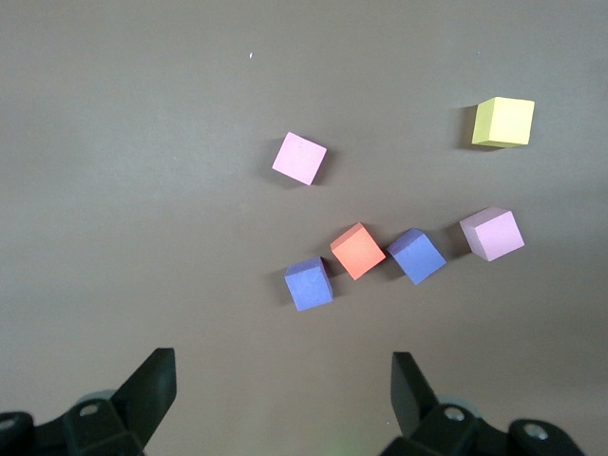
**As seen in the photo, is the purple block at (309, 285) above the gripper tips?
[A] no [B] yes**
B

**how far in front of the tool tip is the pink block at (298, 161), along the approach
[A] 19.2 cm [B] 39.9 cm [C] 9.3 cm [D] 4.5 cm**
B

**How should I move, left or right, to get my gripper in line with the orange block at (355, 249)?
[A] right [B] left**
A

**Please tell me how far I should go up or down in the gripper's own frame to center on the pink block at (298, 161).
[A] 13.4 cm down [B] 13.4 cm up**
B

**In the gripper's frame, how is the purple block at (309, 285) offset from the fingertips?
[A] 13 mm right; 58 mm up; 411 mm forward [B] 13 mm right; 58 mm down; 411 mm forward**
B

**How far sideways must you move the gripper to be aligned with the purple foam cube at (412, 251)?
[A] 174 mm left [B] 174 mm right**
B

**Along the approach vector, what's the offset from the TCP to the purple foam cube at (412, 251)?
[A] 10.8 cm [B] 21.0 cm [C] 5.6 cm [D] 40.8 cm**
D

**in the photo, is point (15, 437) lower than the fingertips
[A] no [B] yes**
B

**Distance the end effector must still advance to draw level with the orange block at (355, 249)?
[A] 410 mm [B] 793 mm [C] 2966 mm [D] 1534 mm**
A

